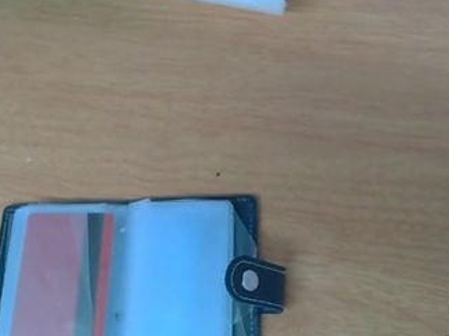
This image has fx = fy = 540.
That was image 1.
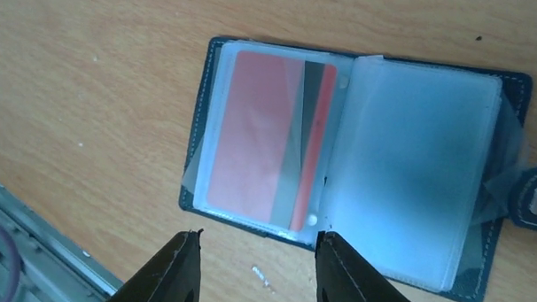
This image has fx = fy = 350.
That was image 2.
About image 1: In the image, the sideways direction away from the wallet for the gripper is right.
